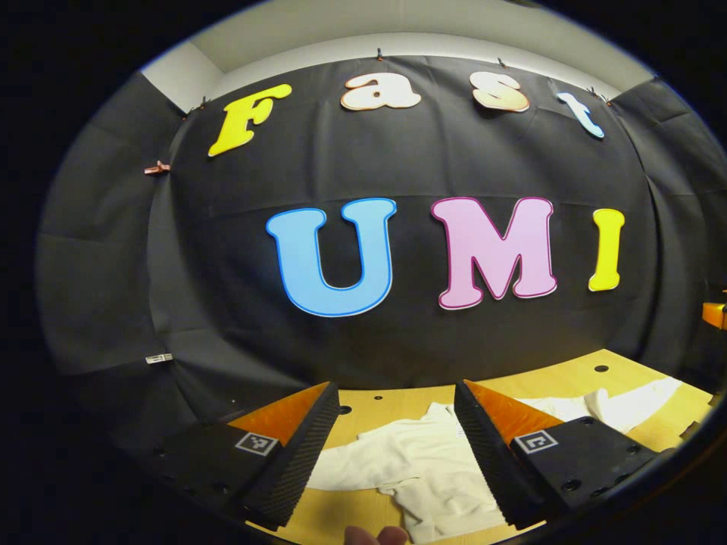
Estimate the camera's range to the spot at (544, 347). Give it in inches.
22.6 in.
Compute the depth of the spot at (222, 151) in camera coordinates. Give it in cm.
58.2 cm.
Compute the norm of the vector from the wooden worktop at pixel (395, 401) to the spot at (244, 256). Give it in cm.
64.6 cm.
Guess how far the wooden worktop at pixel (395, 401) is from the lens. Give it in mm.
624 mm.
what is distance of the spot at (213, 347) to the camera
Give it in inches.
25.4 in.
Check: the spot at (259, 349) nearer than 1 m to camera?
Yes.
